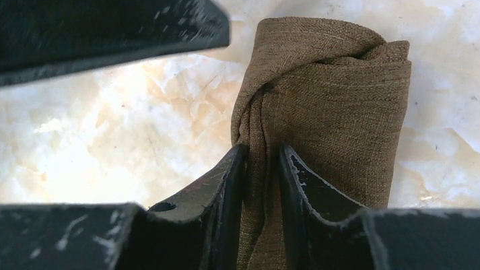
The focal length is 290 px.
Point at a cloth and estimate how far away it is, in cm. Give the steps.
Location: (322, 101)
Opposite edges: (231, 137), (395, 156)
Span in pixels = √((395 - 231)² + (156 - 137)²) = 165 px
True span ≈ 8.1 cm
Distance = focal length · true span / span in pixels = 290 · 8.1 / 165 = 14.2 cm
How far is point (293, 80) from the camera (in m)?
0.140
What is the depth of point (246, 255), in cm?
14.8
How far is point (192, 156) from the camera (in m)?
0.179
